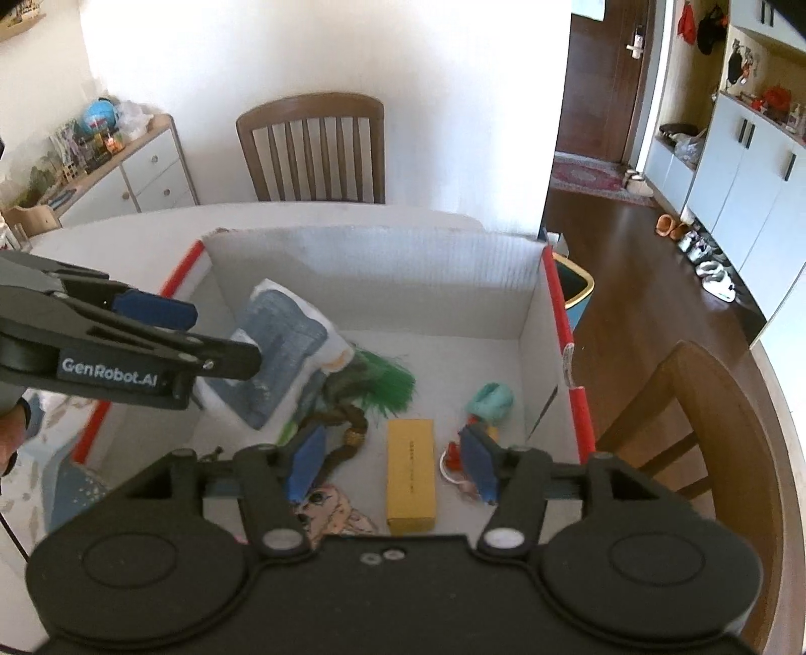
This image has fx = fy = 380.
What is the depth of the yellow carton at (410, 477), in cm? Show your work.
True size ~ 3.0 cm
Endpoints: (386, 477), (435, 477)
Size in pixels = 435 - 386 = 49 px
Depth = focal length * true size / size in pixels = 380 * 3.0 / 49 = 23.3 cm
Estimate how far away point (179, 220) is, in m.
0.516
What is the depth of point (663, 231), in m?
1.755
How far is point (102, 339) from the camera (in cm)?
10.0
